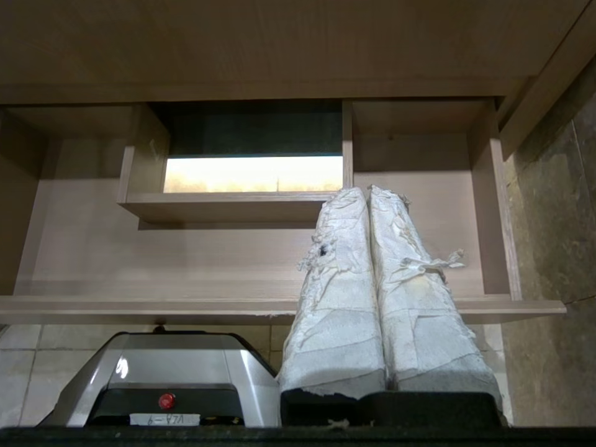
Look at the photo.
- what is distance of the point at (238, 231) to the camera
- 80.8 cm
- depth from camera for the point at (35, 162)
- 87.4 cm
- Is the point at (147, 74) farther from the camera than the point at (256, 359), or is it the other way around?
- The point at (256, 359)
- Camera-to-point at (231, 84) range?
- 66.0 cm
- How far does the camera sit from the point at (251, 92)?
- 68.5 cm
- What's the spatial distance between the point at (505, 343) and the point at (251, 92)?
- 79.8 cm
